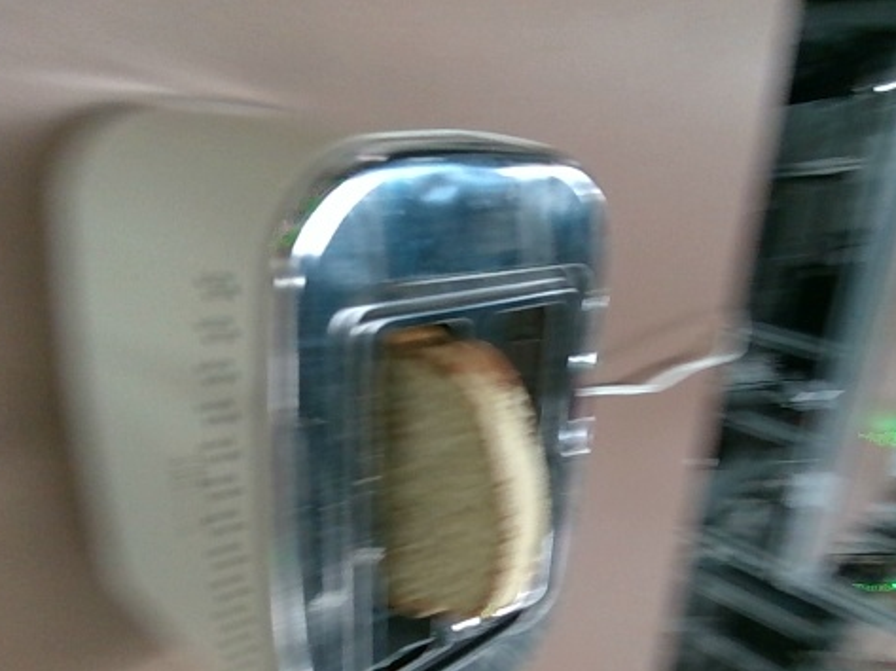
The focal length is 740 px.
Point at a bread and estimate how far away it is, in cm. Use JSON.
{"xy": [463, 472], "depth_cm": 24.0}
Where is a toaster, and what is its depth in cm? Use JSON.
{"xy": [160, 421], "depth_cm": 25.9}
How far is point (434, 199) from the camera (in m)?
0.216
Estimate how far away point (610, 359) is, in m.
0.651
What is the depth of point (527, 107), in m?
0.474
